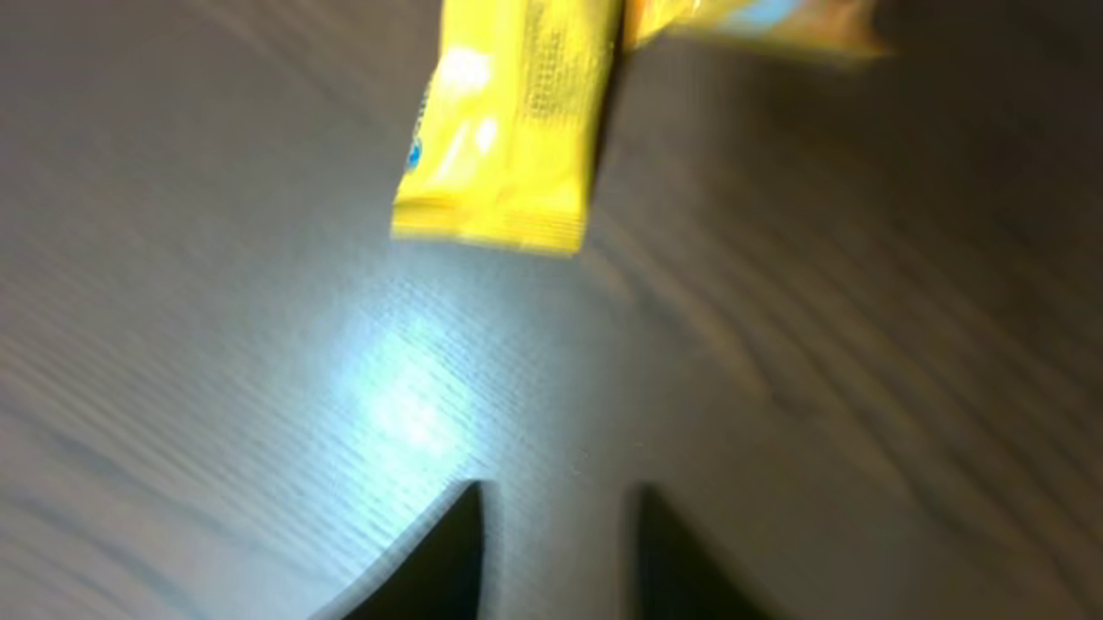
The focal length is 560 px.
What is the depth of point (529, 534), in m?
0.234
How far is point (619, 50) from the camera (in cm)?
18.4
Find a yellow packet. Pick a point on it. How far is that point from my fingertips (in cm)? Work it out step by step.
Where the fingertips would meet: pixel (550, 509), depth: about 9.5 cm
Yellow packet: pixel (500, 162), depth: about 17.3 cm
Forward = object depth - fingertip depth = 17.3 - 9.5 = 7.8 cm
Right of the fingertips: about -1.6 cm
Down from the fingertips: about -8.0 cm
Straight-line distance = sqrt(forward^2 + right^2 + down^2) = sqrt(7.8^2 + (-1.6)^2 + (-8.0)^2) = 11.3 cm
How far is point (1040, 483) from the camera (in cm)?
20.9
